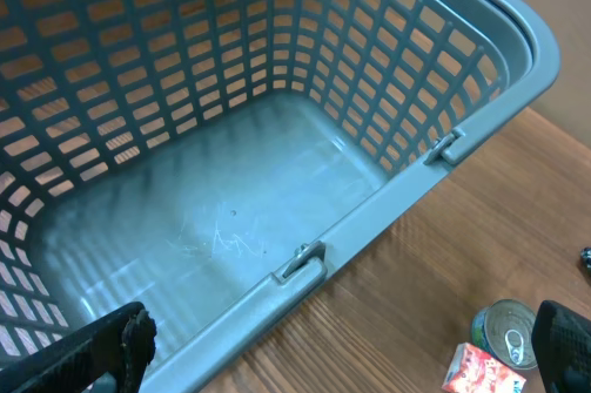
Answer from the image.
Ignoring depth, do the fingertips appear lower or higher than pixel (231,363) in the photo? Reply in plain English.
In the photo, the fingertips appear higher than pixel (231,363).
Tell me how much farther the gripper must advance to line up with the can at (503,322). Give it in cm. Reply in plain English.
The fingertips would draw even with the can at (503,322) after a forward move of 24.6 cm.
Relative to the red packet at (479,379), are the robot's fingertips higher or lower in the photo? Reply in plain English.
The robot's fingertips are higher in the photo.
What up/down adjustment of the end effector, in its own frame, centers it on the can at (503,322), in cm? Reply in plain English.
In the tool frame, the vertical correction needed to align with the can at (503,322) is 25.0 cm down.
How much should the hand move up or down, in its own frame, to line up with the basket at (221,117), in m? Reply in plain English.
The gripper's vertical error to the basket at (221,117), expressed in its own frame, is 0.058 m down.
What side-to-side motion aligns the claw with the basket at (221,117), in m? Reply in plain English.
I need to move sideways to line up with the basket at (221,117), and the move is 0.153 m left.
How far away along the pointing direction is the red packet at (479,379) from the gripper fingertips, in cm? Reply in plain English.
The along-axis distance from the fingertips to the red packet at (479,379) works out to 19.3 cm.
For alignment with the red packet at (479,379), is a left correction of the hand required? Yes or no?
No
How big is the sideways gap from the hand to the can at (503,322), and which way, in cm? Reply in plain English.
I need to move sideways to line up with the can at (503,322), and the move is 18.0 cm right.
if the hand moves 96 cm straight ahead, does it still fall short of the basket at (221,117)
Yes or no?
No
